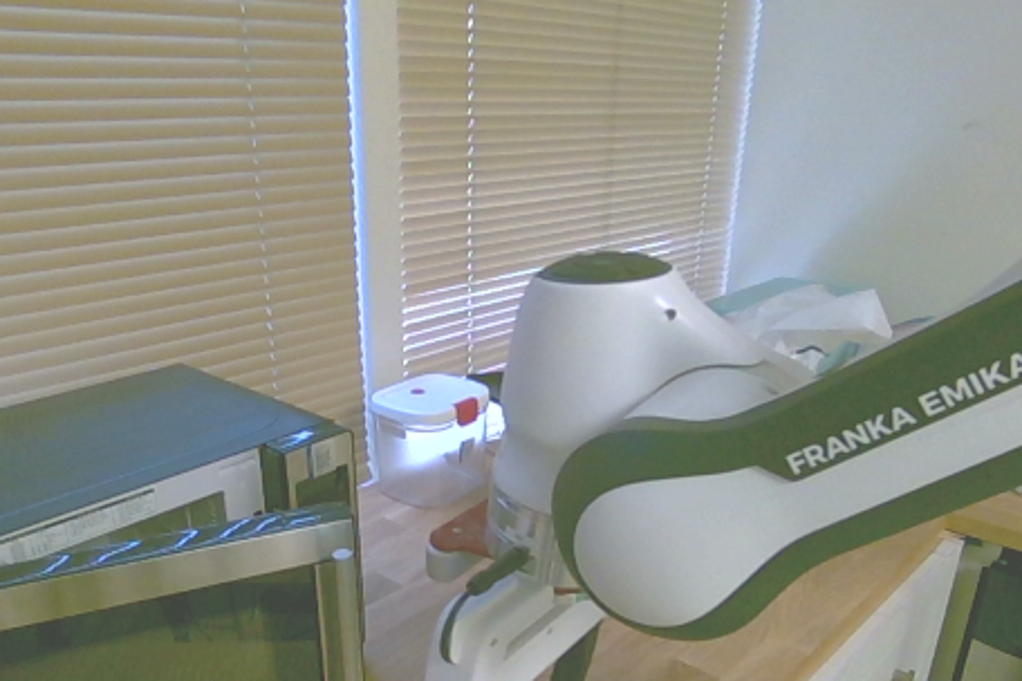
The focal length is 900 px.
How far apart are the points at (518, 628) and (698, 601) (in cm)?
16.1
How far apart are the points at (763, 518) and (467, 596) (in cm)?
18.1
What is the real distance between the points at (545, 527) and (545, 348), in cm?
10.1
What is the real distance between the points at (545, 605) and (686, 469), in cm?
19.3
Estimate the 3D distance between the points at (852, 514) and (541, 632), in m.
0.237
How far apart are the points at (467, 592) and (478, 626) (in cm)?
2.1
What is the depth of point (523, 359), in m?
0.463
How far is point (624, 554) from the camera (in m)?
0.364
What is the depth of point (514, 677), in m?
0.525
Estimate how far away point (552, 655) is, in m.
0.557
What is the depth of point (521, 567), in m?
0.505
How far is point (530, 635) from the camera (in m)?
0.526
